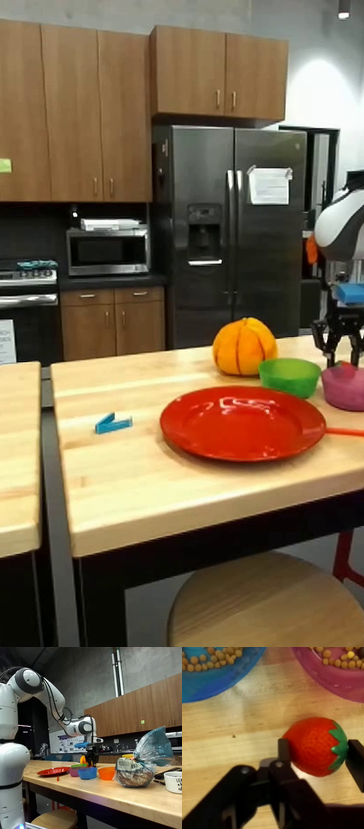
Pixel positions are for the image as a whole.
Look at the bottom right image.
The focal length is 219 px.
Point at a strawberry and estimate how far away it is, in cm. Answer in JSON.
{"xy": [311, 746], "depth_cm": 14.9}
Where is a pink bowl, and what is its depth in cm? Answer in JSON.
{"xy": [351, 686], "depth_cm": 15.6}
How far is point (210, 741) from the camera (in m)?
0.187
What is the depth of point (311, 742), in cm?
14.9
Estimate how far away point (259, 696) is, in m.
0.176
